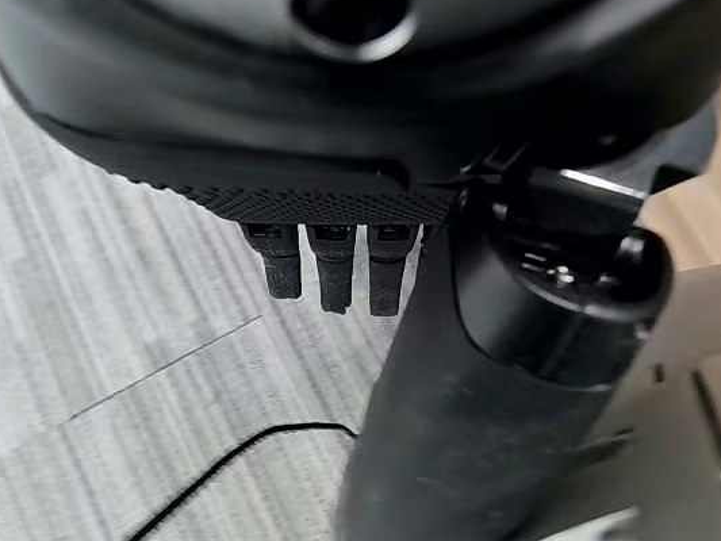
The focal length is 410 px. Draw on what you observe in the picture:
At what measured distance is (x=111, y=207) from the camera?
24.55 inches

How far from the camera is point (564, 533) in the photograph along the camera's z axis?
0.264 feet

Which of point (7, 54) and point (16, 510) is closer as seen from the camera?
point (7, 54)

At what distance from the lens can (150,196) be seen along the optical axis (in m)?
0.62

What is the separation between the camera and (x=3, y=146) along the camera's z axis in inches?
26.07

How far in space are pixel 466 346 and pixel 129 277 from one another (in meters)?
0.65

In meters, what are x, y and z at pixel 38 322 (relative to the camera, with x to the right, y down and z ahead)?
(-0.470, 0.078, 0.607)

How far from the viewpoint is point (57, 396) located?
1.917ft

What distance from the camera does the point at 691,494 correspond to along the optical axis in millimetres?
70

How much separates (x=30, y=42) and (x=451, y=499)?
0.10 m

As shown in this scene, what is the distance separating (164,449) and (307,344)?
0.24m

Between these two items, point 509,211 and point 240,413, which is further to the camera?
point 240,413

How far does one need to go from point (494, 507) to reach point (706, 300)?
0.07 meters

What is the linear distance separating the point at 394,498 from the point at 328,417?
0.48 metres

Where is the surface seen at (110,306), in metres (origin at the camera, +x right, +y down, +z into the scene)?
(-0.361, 0.053, 0.598)

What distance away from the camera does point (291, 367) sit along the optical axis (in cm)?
55.5

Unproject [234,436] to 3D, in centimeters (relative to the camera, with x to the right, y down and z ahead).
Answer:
(-17.1, 22.6, 54.7)

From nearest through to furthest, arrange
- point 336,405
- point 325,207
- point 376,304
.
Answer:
point 325,207, point 376,304, point 336,405

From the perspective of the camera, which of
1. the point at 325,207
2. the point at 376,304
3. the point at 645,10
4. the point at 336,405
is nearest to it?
the point at 645,10

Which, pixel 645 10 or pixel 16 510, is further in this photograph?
pixel 16 510

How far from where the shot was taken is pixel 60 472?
566mm

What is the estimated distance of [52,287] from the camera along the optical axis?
613 millimetres

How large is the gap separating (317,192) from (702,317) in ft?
0.31
